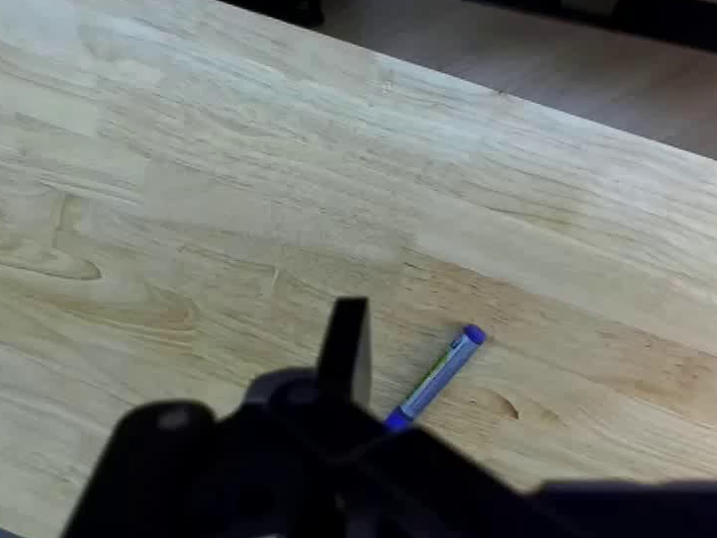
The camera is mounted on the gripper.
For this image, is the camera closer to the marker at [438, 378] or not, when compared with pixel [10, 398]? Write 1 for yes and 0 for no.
1
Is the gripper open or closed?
Can't tell; only one finger is clearly visible
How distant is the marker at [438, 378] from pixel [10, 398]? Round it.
0.39 meters
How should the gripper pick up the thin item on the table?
Grasp it across the middle of its barrel
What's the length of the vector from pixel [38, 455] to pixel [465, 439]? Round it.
0.39 meters
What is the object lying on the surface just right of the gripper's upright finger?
A blue marker
